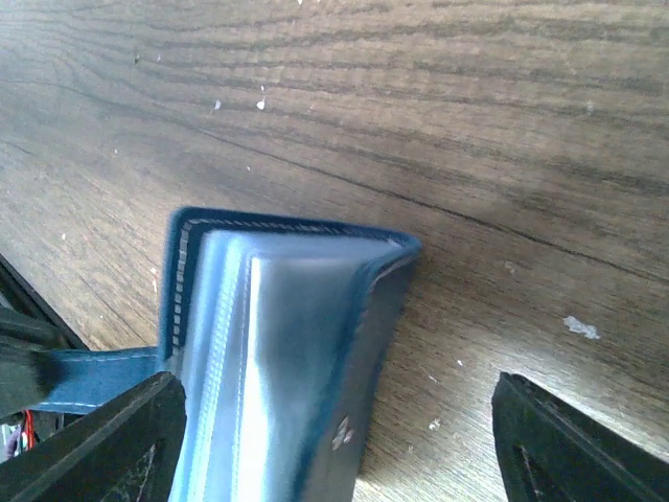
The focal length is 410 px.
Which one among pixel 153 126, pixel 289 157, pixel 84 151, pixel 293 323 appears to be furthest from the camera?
pixel 84 151

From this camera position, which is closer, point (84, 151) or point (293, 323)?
point (293, 323)

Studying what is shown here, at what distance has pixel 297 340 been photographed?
0.108 m

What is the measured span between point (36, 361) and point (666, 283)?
16.0 cm

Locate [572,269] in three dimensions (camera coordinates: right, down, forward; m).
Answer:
(0.070, 0.005, 0.118)

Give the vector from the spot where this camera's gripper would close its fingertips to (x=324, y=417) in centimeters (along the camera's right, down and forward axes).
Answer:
(-0.4, 1.3, 2.0)

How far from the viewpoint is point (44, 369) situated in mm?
101

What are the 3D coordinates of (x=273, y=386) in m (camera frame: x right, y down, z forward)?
(-0.016, 0.036, 0.107)

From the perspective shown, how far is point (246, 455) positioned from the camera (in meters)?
0.111

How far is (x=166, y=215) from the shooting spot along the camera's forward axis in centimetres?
24.2

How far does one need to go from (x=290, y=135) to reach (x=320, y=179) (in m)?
0.027

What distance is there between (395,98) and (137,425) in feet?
0.429

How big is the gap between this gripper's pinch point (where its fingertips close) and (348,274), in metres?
0.033

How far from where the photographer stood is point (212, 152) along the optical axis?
0.705 ft

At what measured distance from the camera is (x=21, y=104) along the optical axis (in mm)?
389

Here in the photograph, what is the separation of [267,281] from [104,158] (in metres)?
0.248

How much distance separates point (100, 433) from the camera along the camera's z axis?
0.065 meters

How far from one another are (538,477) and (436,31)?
13.5 centimetres

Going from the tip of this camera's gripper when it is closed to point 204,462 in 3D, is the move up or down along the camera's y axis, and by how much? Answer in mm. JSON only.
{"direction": "down", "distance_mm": 24}

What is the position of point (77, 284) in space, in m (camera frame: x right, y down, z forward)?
(-0.202, 0.027, 0.320)

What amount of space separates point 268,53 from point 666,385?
192 millimetres

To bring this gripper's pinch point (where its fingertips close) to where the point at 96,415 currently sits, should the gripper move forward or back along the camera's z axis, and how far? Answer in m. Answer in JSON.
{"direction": "back", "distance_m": 0.025}

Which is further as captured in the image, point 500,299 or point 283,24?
point 283,24

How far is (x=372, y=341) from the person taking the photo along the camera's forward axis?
0.439 ft

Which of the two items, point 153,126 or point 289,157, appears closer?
point 289,157

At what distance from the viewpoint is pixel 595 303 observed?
11.5 cm

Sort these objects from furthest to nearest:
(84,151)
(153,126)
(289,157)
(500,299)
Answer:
(84,151) > (153,126) > (289,157) > (500,299)
